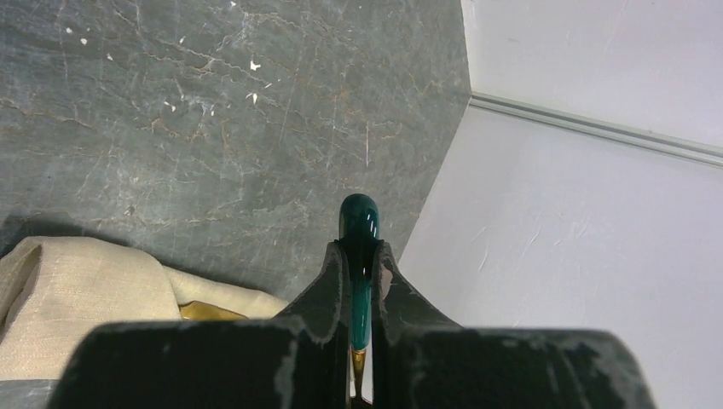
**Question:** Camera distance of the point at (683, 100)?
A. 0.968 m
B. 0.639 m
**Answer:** B

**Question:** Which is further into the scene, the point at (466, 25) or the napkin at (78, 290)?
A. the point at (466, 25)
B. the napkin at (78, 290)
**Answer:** A

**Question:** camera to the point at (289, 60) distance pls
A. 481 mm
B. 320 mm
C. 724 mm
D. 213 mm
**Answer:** B

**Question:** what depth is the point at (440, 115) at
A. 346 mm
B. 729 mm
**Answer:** B

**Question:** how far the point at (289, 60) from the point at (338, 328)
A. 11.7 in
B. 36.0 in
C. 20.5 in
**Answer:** A

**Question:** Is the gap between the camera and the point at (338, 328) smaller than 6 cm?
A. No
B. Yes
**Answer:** A

